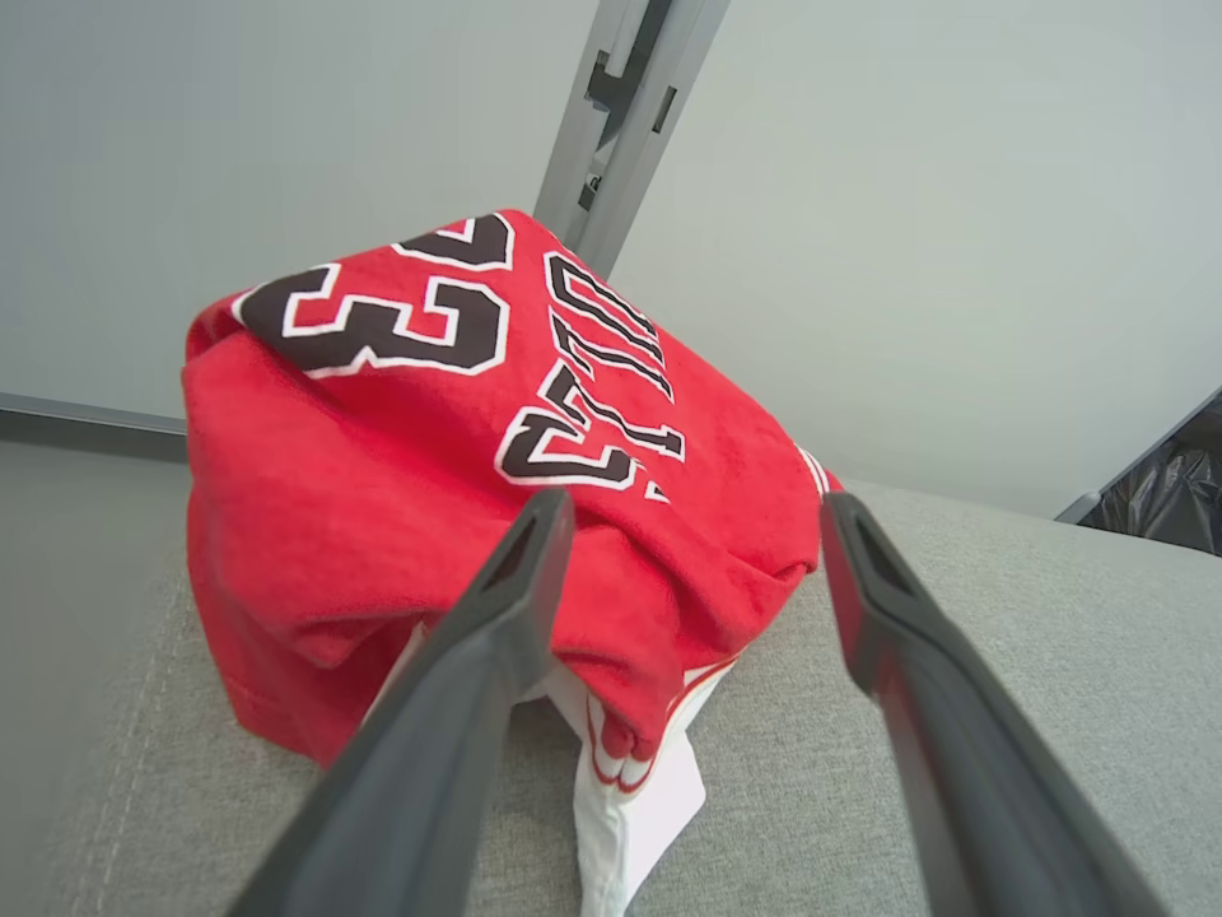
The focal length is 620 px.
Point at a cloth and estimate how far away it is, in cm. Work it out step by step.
Position in the image: (433, 377)
Edge pixels: (188, 362), (732, 662)
Size in pixels = sqrt((732 - 188)^2 + (662 - 362)^2) = 621 px
Actual size ≈ 17.5 cm
Depth = focal length * actual size / size in pixels = 620 * 17.5 / 621 = 17.5 cm
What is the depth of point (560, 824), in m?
0.200
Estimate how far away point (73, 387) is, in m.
0.535
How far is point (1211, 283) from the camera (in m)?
0.770
